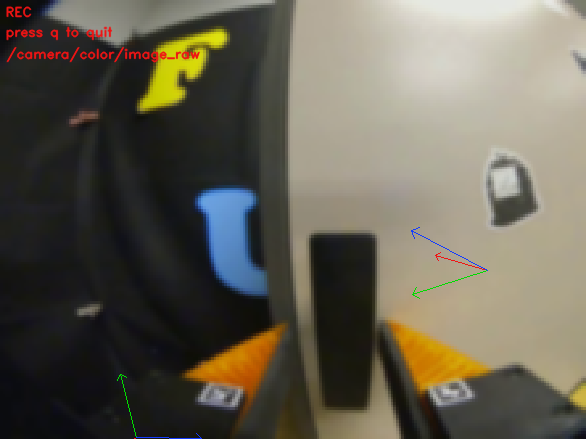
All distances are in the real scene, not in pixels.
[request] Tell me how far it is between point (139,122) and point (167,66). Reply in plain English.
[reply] Around 20.5cm.
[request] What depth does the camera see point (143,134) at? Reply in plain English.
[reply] Around 61.6cm.
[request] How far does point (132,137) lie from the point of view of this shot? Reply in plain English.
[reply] I'd say 62.1cm.
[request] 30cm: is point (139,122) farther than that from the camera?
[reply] Yes.
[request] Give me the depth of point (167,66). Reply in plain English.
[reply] It's about 58.7cm away.
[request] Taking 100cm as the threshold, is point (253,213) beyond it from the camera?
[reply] No.
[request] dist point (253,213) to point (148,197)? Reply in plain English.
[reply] That's roughly 30.7cm.
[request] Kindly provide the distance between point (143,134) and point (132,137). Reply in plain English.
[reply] 4.2cm or so.
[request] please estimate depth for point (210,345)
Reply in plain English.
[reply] 63.9cm, roughly.
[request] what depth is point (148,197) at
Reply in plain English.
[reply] About 62.7cm.
